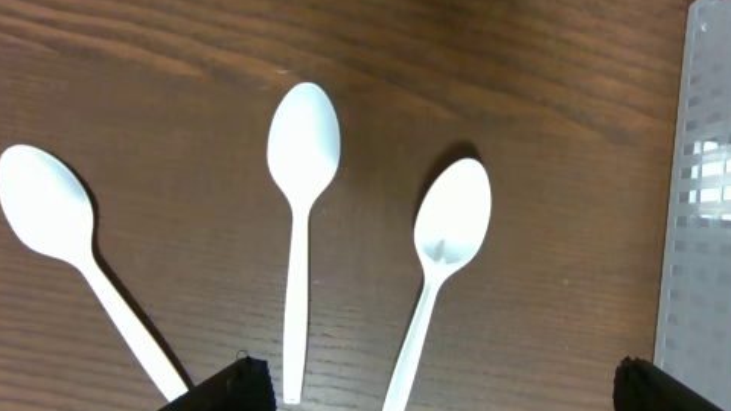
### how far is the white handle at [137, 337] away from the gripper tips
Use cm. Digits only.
22.0

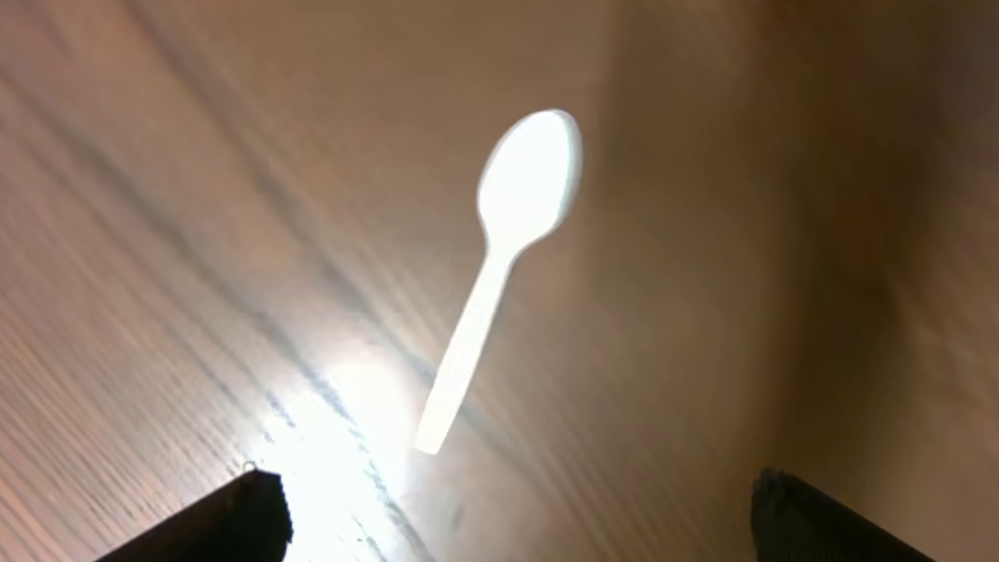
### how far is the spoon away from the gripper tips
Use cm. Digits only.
20.3

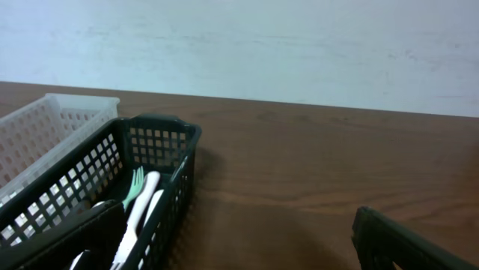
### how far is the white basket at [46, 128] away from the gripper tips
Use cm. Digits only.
39.3

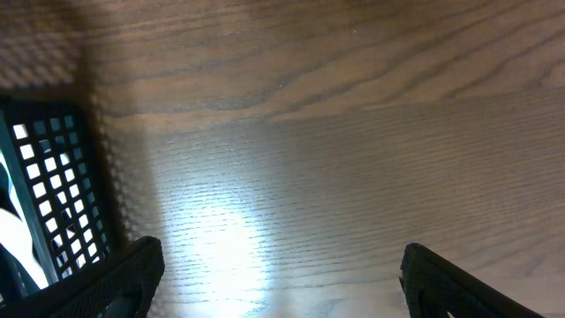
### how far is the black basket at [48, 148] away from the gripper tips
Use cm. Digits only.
18.2

